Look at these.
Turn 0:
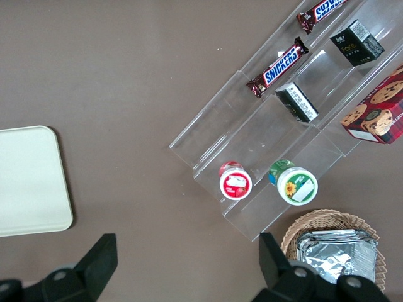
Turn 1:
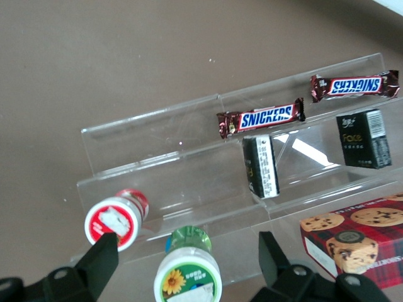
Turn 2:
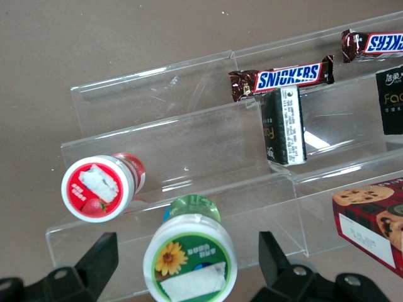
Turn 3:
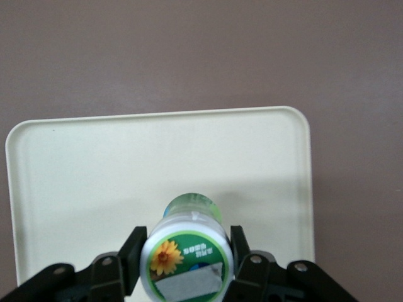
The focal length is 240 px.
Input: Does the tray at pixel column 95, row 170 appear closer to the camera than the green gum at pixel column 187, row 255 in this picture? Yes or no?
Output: no
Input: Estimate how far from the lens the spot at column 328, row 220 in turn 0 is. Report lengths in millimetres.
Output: 573mm
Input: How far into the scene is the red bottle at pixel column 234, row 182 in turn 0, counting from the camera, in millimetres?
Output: 414mm
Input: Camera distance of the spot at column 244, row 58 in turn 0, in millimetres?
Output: 544mm
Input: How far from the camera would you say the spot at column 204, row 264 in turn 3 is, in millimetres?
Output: 137mm
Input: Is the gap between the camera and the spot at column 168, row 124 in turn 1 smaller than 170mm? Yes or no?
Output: no
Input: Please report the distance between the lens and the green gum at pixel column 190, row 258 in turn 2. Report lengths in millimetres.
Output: 137mm
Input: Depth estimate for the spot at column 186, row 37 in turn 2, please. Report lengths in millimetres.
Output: 362mm
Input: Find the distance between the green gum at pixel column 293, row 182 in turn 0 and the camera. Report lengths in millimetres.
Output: 348mm
